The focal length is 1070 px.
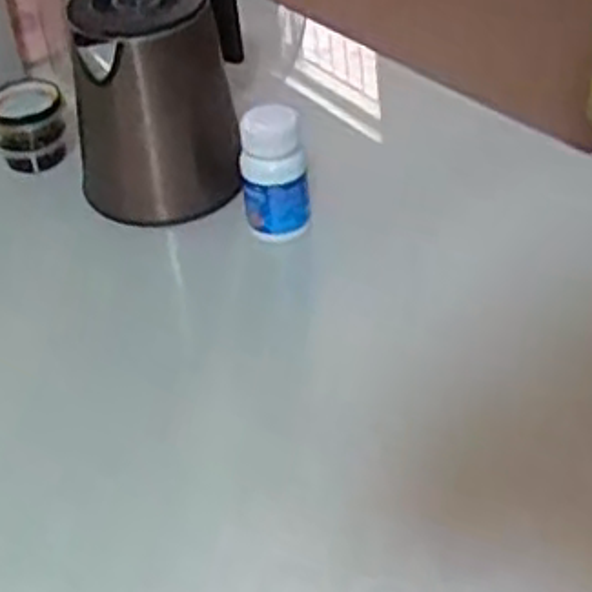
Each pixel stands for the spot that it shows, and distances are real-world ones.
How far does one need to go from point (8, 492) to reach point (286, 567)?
7.47 inches

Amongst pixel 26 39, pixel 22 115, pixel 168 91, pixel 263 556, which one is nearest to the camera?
pixel 263 556

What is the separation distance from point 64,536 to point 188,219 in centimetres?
31.4

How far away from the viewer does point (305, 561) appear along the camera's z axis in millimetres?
638

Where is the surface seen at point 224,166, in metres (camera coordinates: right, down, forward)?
(-0.059, -0.107, 0.876)

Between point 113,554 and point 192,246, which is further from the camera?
point 192,246

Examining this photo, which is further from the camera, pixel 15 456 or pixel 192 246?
pixel 192 246

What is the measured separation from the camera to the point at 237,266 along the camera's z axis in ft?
2.95

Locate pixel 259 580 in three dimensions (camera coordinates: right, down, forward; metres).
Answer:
(-0.021, 0.165, 0.632)

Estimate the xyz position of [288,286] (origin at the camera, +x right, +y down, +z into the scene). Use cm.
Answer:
(-0.6, -0.8, 89.6)

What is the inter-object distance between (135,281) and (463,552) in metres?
0.39

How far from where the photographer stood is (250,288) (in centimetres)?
90.3

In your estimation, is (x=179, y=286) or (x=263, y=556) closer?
(x=263, y=556)

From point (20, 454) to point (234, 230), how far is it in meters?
0.27

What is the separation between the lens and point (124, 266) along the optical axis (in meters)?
0.91

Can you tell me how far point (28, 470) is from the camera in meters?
0.71

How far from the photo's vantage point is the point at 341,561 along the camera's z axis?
63.9cm

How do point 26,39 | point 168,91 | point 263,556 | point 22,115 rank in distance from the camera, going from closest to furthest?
point 263,556 < point 168,91 < point 22,115 < point 26,39

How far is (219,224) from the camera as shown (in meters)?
0.89

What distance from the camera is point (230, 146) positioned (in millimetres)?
877

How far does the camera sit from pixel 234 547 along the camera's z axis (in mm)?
655

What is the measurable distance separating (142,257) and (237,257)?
83 mm

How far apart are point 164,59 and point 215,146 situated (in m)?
0.09
